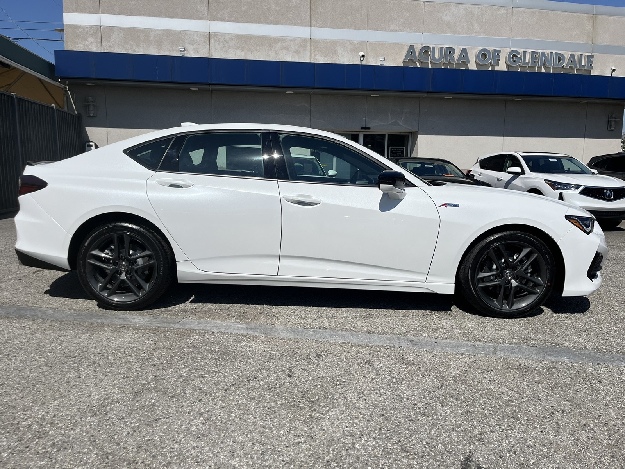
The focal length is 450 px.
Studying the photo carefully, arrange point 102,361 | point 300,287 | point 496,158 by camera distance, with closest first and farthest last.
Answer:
point 102,361
point 300,287
point 496,158

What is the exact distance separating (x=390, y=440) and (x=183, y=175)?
268 cm

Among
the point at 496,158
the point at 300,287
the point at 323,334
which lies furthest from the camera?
the point at 496,158

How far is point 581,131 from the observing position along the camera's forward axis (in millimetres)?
16094

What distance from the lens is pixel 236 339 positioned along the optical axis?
3.30 m

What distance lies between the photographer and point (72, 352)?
3.04 metres

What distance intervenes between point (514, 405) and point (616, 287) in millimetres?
3275

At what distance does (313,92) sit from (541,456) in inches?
540

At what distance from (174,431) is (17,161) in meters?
10.7

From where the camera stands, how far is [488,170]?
11.4 metres

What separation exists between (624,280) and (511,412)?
12.4 feet

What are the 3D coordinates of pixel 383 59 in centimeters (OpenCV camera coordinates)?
(239, -584, 1495)

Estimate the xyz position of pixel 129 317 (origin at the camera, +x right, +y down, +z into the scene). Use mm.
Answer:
(-1529, 698, 3734)

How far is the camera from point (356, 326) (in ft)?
11.9

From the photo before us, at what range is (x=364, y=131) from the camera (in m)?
15.4

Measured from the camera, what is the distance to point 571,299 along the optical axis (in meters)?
4.50

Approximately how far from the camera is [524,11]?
50.4 ft

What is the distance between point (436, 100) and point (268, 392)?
48.0ft

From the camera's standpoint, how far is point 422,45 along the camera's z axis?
593 inches

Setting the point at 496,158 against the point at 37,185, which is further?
the point at 496,158

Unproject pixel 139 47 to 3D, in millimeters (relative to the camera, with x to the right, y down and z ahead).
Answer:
(-5520, -5956, 14211)

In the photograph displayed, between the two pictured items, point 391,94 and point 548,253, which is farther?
point 391,94
